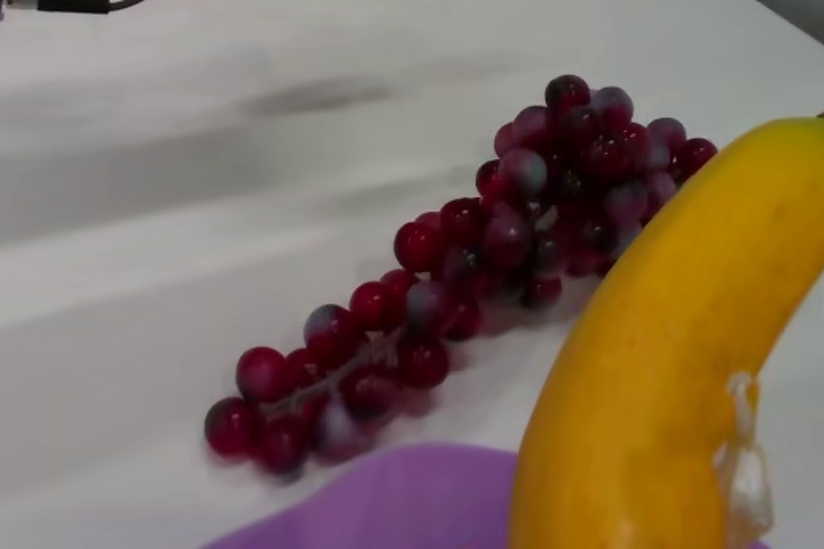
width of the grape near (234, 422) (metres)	0.017
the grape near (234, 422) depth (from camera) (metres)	0.312
